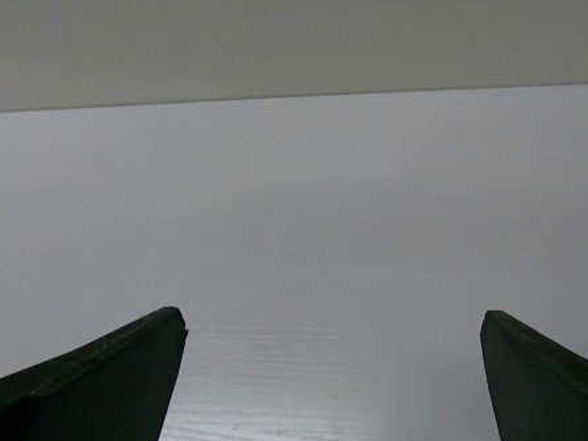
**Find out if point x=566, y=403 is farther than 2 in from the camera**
Yes

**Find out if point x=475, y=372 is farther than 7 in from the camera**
Yes

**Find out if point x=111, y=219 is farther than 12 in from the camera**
Yes

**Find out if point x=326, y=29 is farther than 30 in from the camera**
No

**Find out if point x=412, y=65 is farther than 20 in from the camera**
No

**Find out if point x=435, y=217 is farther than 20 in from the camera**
No

